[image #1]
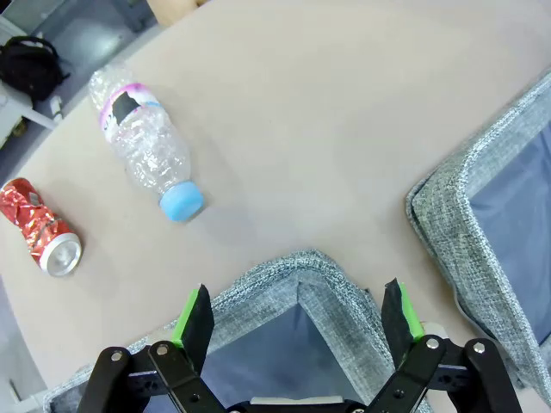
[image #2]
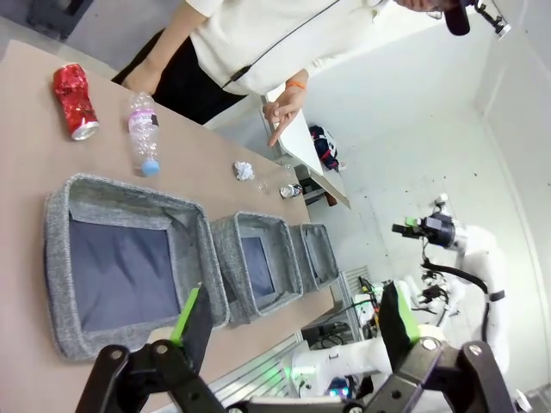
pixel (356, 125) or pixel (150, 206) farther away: pixel (356, 125)
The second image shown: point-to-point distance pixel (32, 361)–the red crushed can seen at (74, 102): 0.378 m
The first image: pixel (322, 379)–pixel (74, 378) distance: 0.192 m
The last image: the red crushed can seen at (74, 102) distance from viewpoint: 0.395 m
